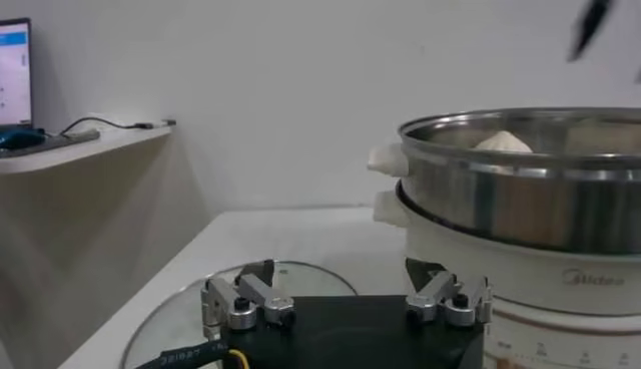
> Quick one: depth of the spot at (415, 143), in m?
about 0.313 metres
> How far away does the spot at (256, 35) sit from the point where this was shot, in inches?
about 26.4 inches
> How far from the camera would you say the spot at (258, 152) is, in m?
about 0.744 metres
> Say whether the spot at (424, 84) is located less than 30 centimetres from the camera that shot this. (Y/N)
N
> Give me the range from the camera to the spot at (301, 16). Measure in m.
about 0.647 metres
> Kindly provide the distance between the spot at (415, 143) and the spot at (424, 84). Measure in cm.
about 39.7 centimetres
